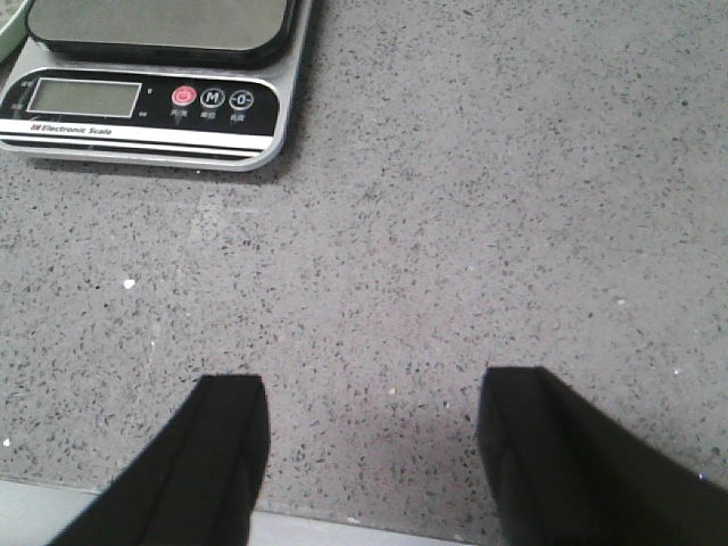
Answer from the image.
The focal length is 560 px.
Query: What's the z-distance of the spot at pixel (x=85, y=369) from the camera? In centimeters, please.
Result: 24
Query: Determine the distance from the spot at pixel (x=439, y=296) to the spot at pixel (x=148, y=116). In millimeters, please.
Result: 166
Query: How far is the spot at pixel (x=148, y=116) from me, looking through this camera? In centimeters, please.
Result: 28
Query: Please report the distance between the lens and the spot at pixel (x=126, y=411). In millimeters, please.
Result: 236
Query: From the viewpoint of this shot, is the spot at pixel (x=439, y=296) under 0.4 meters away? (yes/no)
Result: yes
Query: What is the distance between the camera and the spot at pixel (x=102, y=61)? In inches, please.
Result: 11
